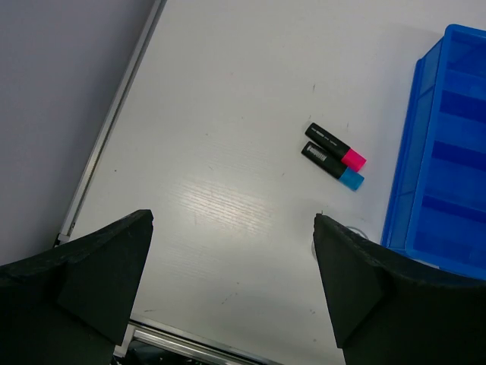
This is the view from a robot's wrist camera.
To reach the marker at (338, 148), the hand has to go right.
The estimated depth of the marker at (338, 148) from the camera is forty-seven centimetres.
